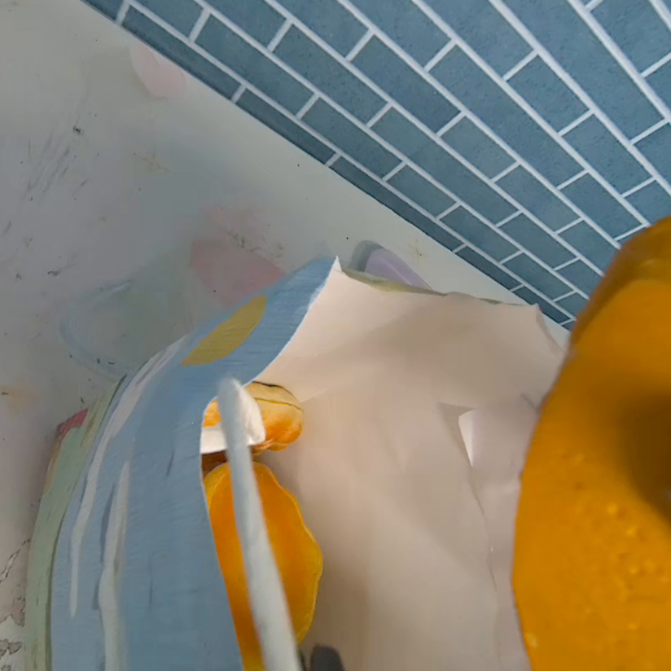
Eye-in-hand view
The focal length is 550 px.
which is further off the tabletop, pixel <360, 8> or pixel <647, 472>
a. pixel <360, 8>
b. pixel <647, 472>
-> b
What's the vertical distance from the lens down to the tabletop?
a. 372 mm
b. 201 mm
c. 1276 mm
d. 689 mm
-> a
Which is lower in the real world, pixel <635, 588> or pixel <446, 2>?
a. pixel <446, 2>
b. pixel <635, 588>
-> a
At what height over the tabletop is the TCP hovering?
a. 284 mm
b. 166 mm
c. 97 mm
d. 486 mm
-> a
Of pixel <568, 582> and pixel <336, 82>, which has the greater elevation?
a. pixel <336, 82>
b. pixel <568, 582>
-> b
